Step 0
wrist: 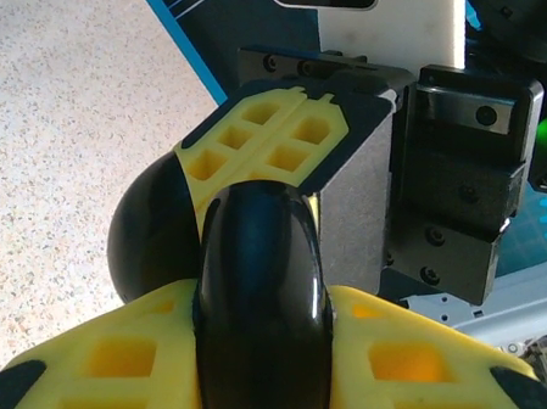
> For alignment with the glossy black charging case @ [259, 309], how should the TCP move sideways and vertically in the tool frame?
Left 0.001m and up 0.021m
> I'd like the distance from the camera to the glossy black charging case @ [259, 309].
0.067m
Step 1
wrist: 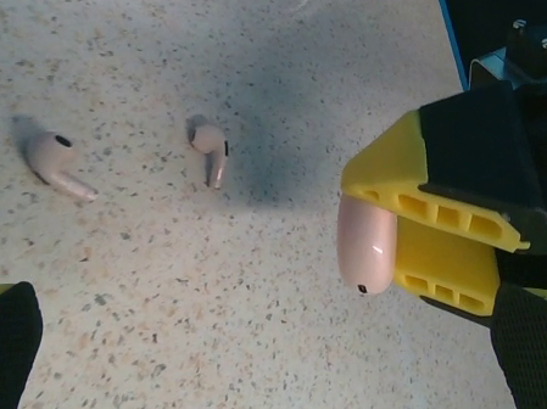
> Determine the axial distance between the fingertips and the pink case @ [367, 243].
0.072m
